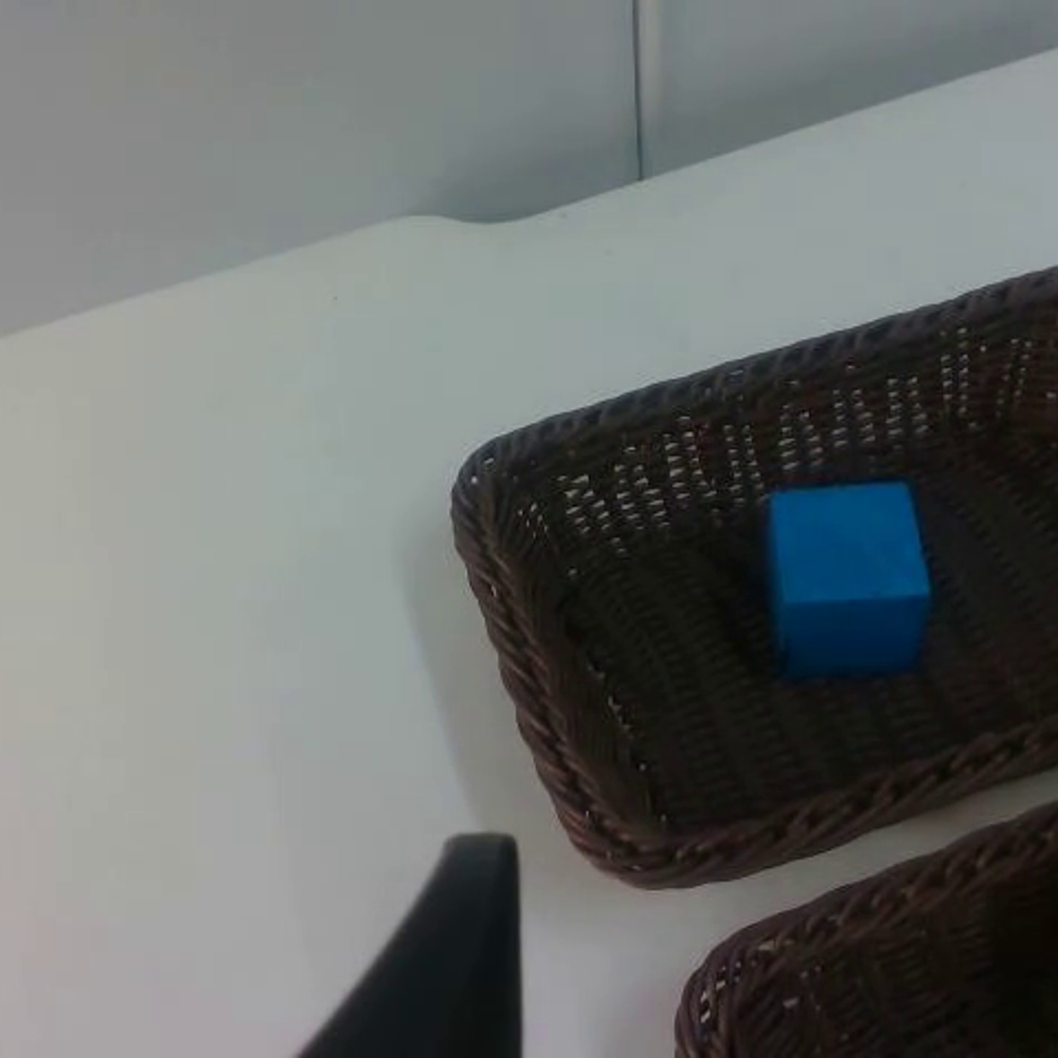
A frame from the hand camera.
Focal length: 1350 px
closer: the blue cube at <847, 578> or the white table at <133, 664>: The blue cube.
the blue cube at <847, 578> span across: 5.5 cm.
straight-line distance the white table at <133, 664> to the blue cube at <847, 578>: 28.5 cm.
